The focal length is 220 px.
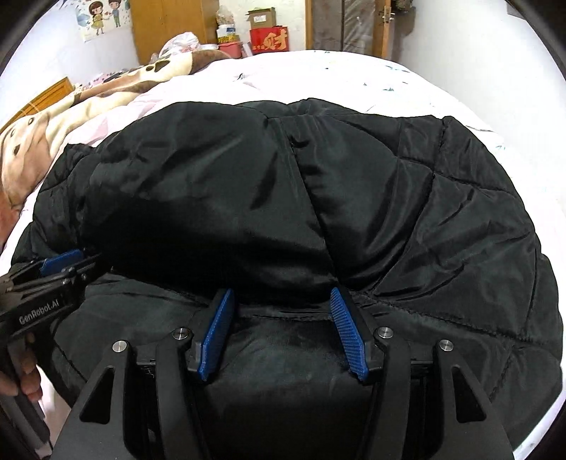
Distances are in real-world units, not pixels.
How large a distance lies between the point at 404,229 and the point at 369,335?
2.79 inches

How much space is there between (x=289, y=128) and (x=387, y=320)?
12.3 cm

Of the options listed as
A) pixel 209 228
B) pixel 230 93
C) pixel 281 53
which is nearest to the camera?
pixel 209 228

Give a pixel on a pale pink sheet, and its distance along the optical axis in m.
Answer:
[354, 78], 0.418 m

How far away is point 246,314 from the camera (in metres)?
0.111

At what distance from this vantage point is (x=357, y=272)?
0.382ft

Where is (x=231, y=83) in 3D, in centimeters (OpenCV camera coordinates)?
(-12.5, -38.1, 42.6)

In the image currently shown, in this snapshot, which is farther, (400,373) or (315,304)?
(315,304)

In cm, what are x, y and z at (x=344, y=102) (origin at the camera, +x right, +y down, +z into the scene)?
(10.5, -22.7, 30.2)

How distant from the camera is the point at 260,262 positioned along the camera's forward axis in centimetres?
10.5

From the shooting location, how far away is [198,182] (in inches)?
3.80

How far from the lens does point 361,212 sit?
112 mm

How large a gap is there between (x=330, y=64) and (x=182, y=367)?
859 millimetres

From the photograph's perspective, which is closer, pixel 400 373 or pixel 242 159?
pixel 400 373

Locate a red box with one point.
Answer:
(269, 39)

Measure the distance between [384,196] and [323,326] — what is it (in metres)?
0.080

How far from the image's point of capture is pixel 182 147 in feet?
0.312

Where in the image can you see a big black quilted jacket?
(425, 212)

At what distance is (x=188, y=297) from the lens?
0.117 meters

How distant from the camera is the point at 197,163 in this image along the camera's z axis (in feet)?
0.321
